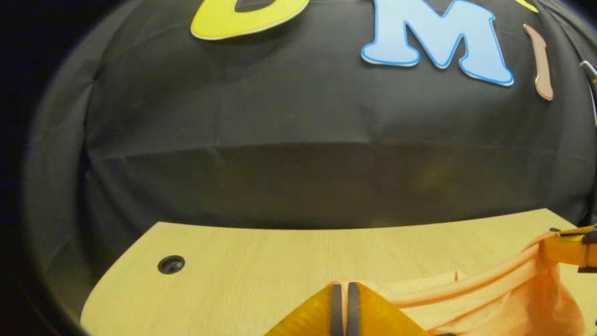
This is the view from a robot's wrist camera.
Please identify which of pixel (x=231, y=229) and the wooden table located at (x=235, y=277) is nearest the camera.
The wooden table located at (x=235, y=277).

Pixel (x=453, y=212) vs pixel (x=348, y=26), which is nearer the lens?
Pixel (x=348, y=26).

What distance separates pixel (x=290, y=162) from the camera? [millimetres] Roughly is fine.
Approx. 400 mm.

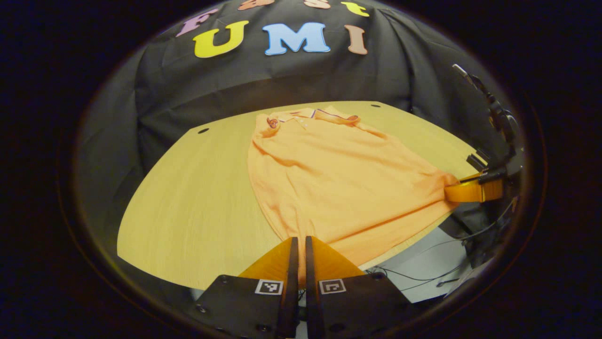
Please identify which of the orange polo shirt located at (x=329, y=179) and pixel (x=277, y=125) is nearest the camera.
The orange polo shirt located at (x=329, y=179).

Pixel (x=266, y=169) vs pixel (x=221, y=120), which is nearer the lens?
Pixel (x=266, y=169).

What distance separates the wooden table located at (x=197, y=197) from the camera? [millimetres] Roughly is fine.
Approx. 228 mm.

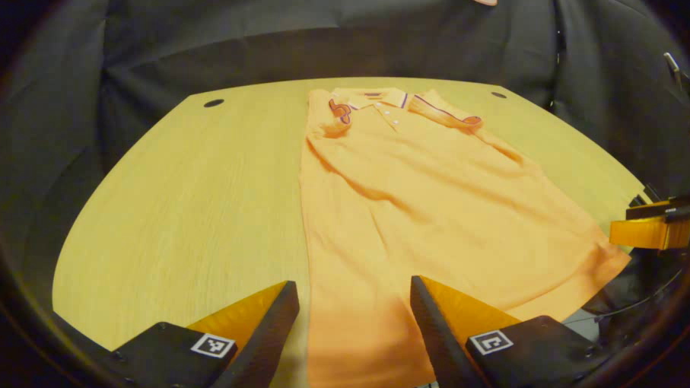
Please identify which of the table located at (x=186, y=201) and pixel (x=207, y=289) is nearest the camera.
Pixel (x=207, y=289).

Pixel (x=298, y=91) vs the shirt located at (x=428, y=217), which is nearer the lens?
The shirt located at (x=428, y=217).

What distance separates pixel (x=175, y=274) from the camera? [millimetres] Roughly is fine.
Approx. 197 mm.

